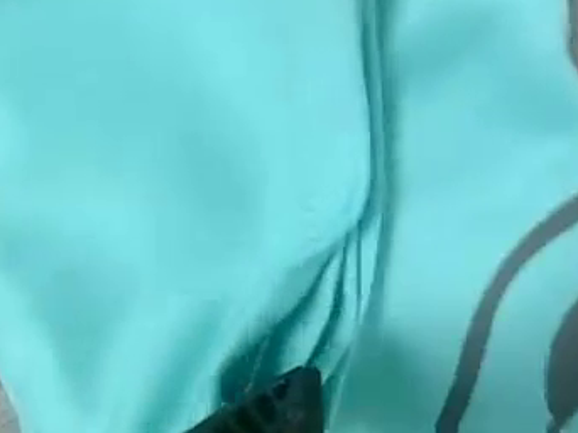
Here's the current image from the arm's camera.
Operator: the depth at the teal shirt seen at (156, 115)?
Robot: 0.13 m, roughly.
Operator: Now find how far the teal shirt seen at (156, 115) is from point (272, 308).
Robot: Straight line: 0.04 m.
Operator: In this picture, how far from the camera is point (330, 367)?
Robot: Around 0.14 m.
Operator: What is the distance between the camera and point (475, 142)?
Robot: Approximately 0.13 m.
